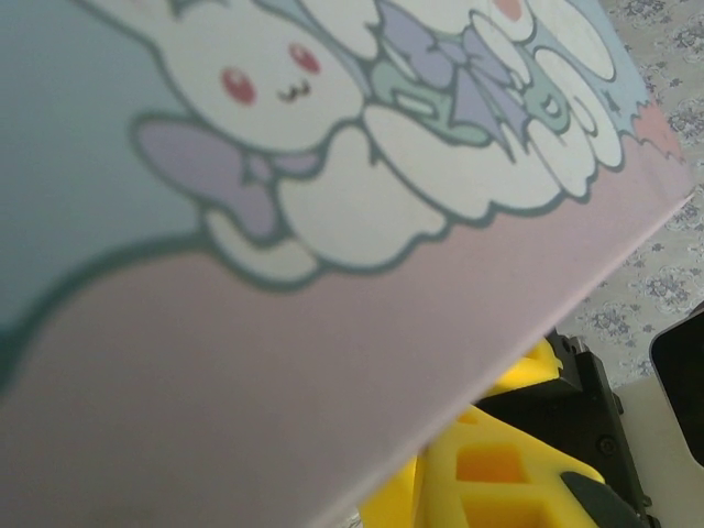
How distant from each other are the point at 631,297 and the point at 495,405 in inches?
22.53

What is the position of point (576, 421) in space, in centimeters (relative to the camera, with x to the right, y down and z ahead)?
(8.0, 5.7, 15.5)

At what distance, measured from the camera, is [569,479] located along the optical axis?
61mm

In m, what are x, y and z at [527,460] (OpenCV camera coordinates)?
(0.027, 0.031, 0.068)

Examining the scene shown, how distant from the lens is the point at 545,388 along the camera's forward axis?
150mm

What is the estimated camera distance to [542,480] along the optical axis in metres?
0.061

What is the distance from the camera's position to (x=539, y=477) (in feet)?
0.205

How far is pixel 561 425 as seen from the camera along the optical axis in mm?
158

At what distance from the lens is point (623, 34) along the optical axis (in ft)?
2.036

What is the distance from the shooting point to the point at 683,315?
58.1 cm

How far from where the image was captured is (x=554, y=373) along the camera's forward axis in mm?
142

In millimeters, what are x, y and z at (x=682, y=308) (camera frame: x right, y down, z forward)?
(443, 60, 581)

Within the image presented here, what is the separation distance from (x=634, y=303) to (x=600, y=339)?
0.232ft

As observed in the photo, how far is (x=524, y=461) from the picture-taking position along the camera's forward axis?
68 mm
